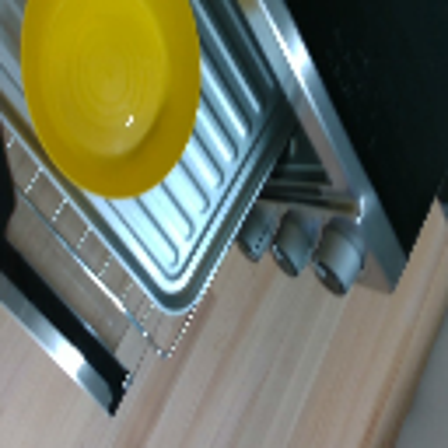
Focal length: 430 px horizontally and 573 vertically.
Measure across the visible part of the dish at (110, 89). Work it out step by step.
Real size ≈ 11.9 cm
Edge pixels: (26, 99), (197, 99)
Apparent size = 197 - 26 = 171 px
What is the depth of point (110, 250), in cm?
34.3
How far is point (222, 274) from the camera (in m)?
0.49
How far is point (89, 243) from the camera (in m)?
0.39
